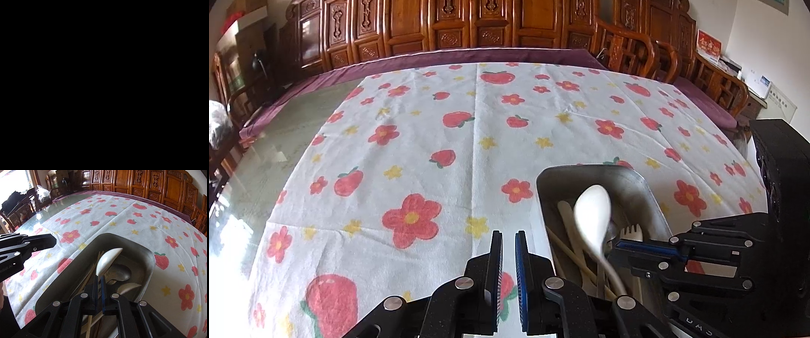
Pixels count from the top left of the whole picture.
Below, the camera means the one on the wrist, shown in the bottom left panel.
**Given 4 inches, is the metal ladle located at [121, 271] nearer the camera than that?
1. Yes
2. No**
2

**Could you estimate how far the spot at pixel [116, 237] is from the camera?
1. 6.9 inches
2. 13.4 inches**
1

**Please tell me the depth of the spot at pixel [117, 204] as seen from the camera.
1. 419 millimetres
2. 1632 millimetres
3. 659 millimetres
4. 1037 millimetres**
1

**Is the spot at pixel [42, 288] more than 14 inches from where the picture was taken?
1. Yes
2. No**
2

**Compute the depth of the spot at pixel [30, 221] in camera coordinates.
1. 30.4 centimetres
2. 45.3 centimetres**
2

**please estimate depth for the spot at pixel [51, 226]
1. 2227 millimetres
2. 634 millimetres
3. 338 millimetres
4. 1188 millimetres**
3

